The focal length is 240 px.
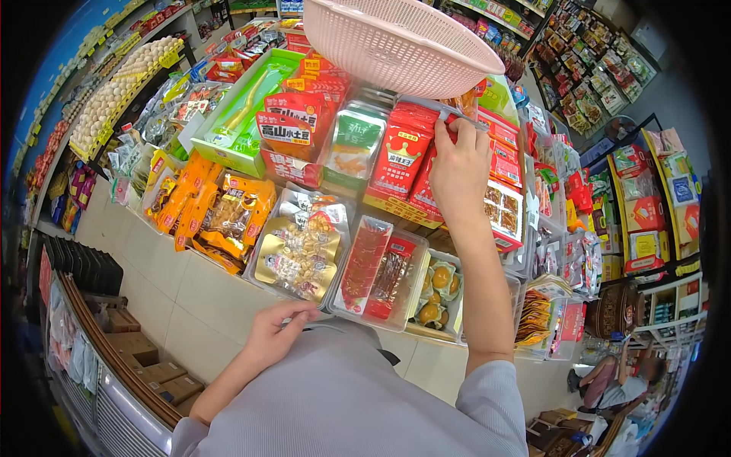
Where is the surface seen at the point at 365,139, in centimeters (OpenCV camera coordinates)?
(0.7, -13.4, 32.3)

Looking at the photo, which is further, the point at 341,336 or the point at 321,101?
the point at 341,336

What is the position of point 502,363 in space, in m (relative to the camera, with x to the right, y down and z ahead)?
(0.198, 0.185, 0.244)

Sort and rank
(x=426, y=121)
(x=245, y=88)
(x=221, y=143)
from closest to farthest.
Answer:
(x=426, y=121)
(x=221, y=143)
(x=245, y=88)

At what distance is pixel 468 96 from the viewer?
351mm

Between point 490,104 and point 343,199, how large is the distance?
393mm

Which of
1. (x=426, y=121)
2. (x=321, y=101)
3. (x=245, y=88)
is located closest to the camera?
(x=321, y=101)

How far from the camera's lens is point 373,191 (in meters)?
0.355

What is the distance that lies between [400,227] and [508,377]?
1.217 feet

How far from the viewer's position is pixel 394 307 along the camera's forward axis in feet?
1.679

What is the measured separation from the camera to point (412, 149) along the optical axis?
31.3cm

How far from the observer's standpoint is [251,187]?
1.431 ft

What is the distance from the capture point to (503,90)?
1.171 ft

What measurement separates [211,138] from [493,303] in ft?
1.722

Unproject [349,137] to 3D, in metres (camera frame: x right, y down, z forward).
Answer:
(-0.017, -0.137, 0.323)

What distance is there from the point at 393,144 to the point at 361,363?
0.327m

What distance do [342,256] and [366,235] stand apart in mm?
61

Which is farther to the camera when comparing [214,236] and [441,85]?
[214,236]

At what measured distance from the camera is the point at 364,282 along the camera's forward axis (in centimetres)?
44.1

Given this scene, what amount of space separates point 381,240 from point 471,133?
0.805ft

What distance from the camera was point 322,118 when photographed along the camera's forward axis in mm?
315

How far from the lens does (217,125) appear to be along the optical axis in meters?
0.344

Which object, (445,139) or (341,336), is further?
(341,336)
